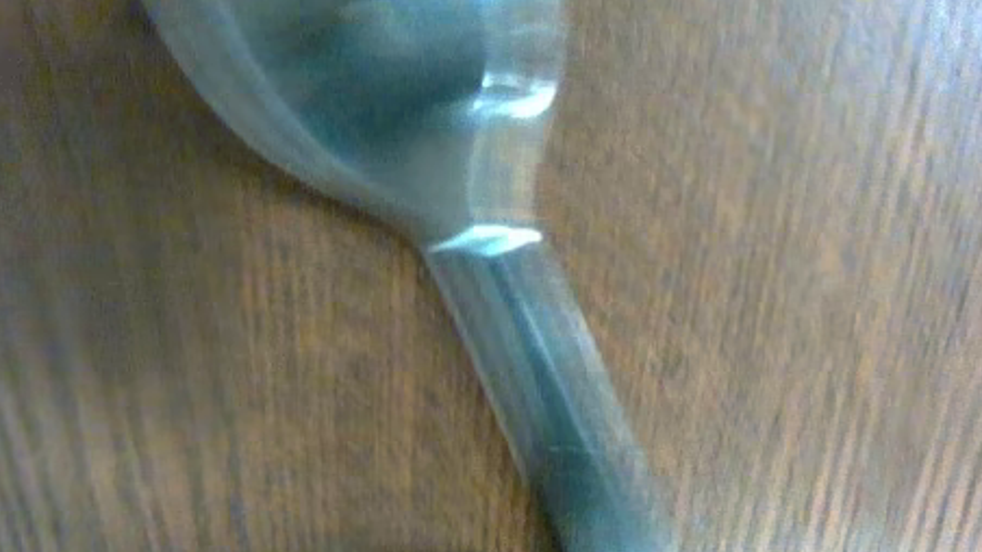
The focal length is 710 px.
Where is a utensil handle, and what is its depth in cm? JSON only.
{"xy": [496, 270], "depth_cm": 7.7}
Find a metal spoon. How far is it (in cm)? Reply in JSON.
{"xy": [370, 61], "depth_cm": 7.0}
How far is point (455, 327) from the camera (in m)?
0.08
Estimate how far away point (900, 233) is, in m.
0.07
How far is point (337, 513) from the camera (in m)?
0.09
